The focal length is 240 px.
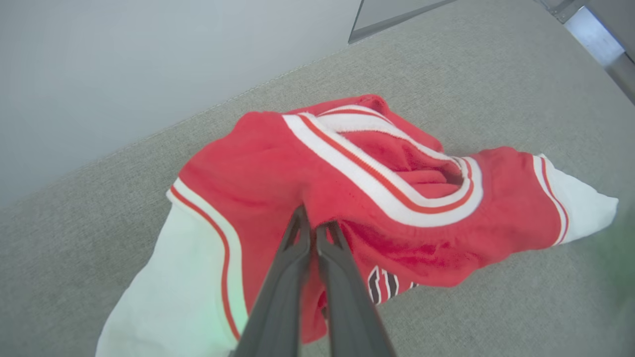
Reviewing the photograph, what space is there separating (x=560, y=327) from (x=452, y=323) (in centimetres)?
11.9

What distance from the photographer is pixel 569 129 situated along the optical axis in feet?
1.01

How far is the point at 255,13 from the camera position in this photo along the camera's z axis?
1.032 feet

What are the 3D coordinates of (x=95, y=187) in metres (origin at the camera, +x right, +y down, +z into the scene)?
(-0.177, 0.014, 0.187)

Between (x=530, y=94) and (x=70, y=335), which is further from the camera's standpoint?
(x=530, y=94)

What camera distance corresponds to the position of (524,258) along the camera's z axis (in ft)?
0.72

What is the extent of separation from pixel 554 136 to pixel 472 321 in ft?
0.86

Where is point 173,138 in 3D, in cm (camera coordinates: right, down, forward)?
(-12.3, -2.8, 20.8)

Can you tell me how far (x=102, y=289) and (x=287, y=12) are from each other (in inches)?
14.60

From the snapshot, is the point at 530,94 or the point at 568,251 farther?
the point at 530,94

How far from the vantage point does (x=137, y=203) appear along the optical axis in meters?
0.19

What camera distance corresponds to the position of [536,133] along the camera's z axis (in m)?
0.29

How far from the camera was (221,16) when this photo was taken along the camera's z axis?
29.3cm

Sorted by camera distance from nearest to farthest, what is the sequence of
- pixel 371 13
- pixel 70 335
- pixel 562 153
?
pixel 70 335
pixel 562 153
pixel 371 13

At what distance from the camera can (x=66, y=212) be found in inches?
7.01

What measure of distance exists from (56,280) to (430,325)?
0.27m

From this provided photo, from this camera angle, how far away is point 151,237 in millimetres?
179

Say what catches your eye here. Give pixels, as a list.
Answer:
- garment (348, 188)
